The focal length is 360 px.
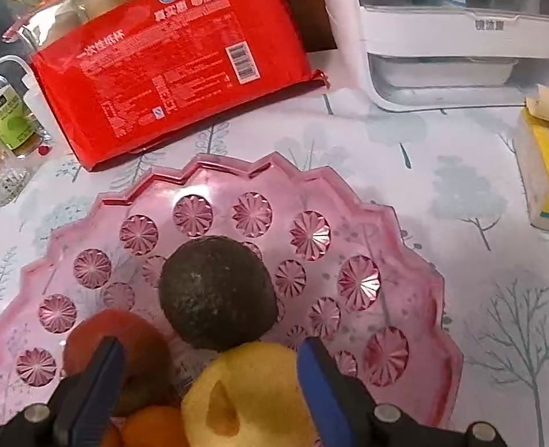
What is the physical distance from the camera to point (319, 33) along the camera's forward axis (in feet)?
1.43

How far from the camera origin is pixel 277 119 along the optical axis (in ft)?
1.20

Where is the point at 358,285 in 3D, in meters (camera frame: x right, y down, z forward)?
(0.046, 0.032, 0.187)

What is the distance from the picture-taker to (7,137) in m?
0.44

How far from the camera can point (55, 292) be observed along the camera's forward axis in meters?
0.21

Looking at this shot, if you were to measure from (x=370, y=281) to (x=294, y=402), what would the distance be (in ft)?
0.25

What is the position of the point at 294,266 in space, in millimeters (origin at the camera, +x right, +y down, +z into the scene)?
(13, 26, 219)

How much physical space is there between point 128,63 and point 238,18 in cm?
12.1

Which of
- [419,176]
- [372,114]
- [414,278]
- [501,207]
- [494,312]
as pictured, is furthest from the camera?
[372,114]

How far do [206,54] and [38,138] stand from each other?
36.0 cm

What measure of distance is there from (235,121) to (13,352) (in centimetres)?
31.3

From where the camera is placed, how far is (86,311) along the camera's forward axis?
222mm

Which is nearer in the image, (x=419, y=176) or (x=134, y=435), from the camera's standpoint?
(x=134, y=435)

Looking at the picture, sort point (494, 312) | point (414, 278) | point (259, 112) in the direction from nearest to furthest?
point (414, 278)
point (494, 312)
point (259, 112)

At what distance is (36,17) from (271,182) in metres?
0.33

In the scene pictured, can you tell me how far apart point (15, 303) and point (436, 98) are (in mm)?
414

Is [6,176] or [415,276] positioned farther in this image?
[6,176]

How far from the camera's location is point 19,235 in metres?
0.35

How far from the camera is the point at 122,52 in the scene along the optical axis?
304mm

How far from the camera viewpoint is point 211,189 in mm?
237

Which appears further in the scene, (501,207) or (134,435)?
(501,207)

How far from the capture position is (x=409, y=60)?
0.931 ft

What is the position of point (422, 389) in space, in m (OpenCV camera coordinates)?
(0.066, 0.068, 0.130)
